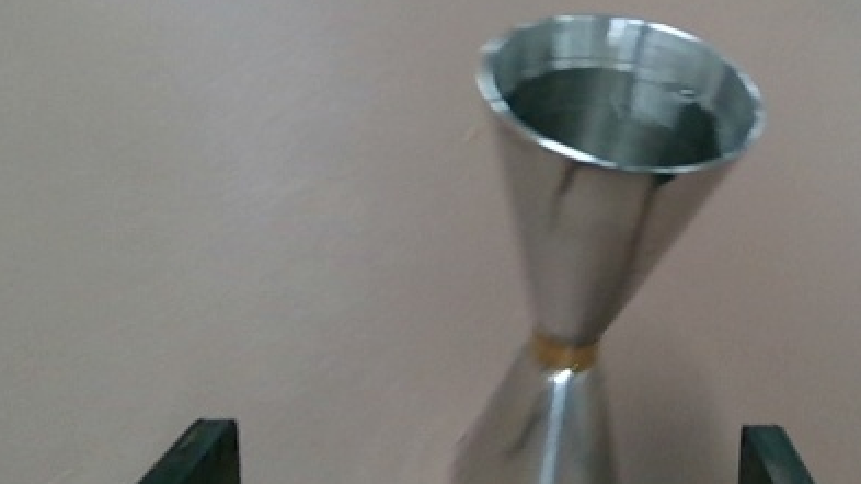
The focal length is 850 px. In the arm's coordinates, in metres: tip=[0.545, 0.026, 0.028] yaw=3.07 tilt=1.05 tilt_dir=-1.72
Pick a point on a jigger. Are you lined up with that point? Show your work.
Jigger: pixel (599, 263)
Spot straight below the gripper: (492, 439)
Error right in the picture ≈ 0.015 m
Error up in the picture ≈ 0.005 m
Picture right, in the arm's axes = (cos(yaw), sin(yaw)) = (cos(3.07), sin(3.07)) = (-0.997, 0.072)
Picture up, in the arm's axes = (-sin(yaw), cos(yaw)) = (-0.072, -0.997)
Move = error right × picture right + error up × picture up = 0.015 × (-0.997, 0.072) + 0.005 × (-0.072, -0.997) = (-0.015, -0.004) m
Goal = tip + move = (0.545, 0.026) + (-0.015, -0.004) = (0.530, 0.022) m
Distance to move = √((-0.015)² + (-0.004)²) = 0.016 m
Lined up (within 0.02 m)? 0.016 < 0.02, so yes
